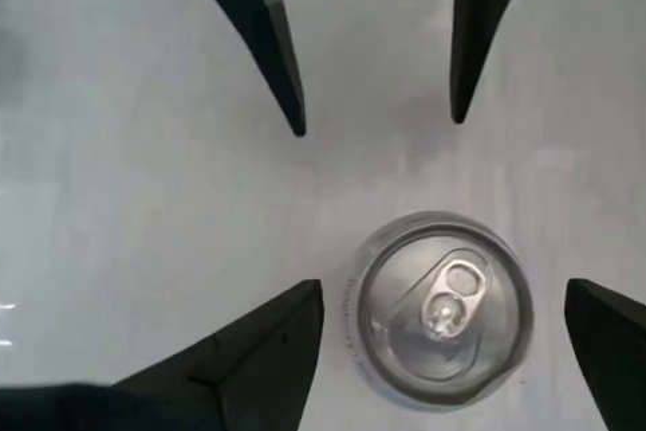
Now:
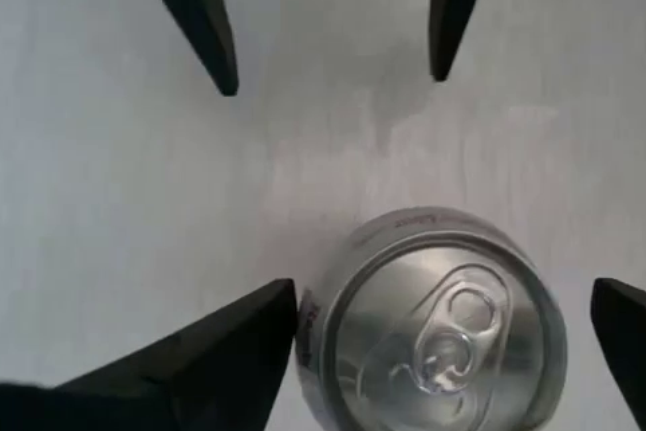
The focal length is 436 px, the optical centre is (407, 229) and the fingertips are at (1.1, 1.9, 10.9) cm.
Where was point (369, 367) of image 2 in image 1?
[390, 320]
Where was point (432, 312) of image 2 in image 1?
[434, 281]
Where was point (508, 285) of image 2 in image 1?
[490, 263]
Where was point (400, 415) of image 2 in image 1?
[414, 357]
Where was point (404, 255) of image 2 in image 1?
[414, 242]
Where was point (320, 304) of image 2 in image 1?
[355, 278]
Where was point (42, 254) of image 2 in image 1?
[139, 267]
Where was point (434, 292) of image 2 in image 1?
[436, 267]
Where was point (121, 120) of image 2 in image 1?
[210, 161]
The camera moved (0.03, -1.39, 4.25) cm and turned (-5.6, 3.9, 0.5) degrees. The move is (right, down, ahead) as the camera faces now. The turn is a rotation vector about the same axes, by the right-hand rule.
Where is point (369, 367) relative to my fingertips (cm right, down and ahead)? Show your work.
In image 1: (390, 320)
Lens distortion: small
With the camera's turn undone = (390, 320) rotated by (5.6, -3.9, -0.5) degrees = (361, 277)
Shift in y = 277 − 367 = -90 px
Pixels from centre = 277 − 229 = 48 px
Depth = (focal length × move down − pixels from centre × move ahead) / shift = (436 × (-1.39) − 48 × 4.25) / (-90) = (-606.04 − 204) / (-90) = -810.04 / (-90) = 9.0 cm
Right of the camera = (x − centre x) × depth / focal length = (369 − 407) × 9.0 / 436 = -0.8 cm
Down from the camera = (y − centre y) × depth / focal length = (367 − 229) × 9.0 / 436 = 2.8 cm
Offset = (right, down, depth) − fingertips = (-0.8, 2.8, 9.0) − (1.1, 1.9, 10.9) = (-1.9, 0.9, -1.9) cm
Is that point where the fingertips would close? yes
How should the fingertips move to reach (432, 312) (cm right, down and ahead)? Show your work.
In image 1: (434, 281)
Lens distortion: small
With the camera's turn undone = (434, 281) rotated by (5.6, -3.9, -0.5) degrees = (404, 238)
Shift in y = 238 − 312 = -74 px
Pixels from centre = 238 − 229 = 9 px
Depth = (focal length × move down − pixels from centre × move ahead) / shift = (436 × (-1.39) − 9 × 4.25) / (-74) = (-606.04 − 38.25) / (-74) = -644.29 / (-74) = 8.7 cm
Right of the camera = (x − centre x) × depth / focal length = (432 − 407) × 8.7 / 436 = 0.5 cm
Down from the camera = (y − centre y) × depth / focal length = (312 − 229) × 8.7 / 436 = 1.7 cm
Offset = (right, down, depth) − fingertips = (0.5, 1.7, 8.7) − (1.1, 1.9, 10.9) = (-0.6, -0.2, -2.2) cm
Is that point where the fingertips would close? yes
